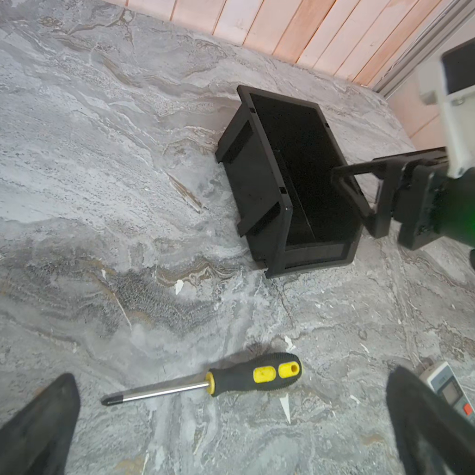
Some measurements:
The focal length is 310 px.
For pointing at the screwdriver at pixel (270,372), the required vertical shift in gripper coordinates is down.
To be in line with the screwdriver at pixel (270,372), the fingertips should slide 2.8cm to the right.
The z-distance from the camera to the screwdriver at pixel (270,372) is 24.5cm.
